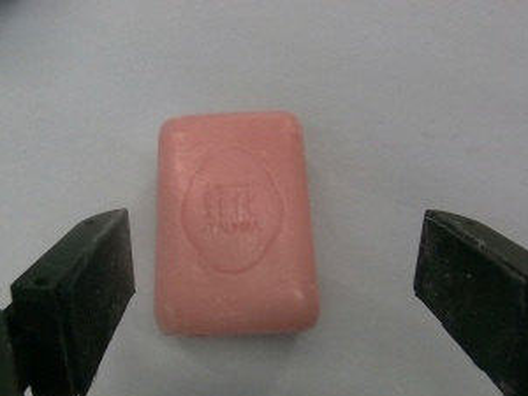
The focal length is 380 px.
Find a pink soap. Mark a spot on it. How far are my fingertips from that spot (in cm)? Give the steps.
Where the fingertips would meet: pixel (274, 233), depth ≈ 11.2 cm
Pink soap: pixel (234, 250), depth ≈ 11.9 cm
Ahead = object depth - fingertip depth = 11.9 - 11.2 = 0.7 cm
Right of the fingertips ≈ -1.2 cm
Down from the fingertips ≈ 0.6 cm
Straight-line distance = √(ahead² + right² + down²) = √(0.7² + (-1.2)² + 0.6²) = 1.5 cm
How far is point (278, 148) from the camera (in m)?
0.129
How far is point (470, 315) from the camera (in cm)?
7.7
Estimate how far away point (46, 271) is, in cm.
6.8
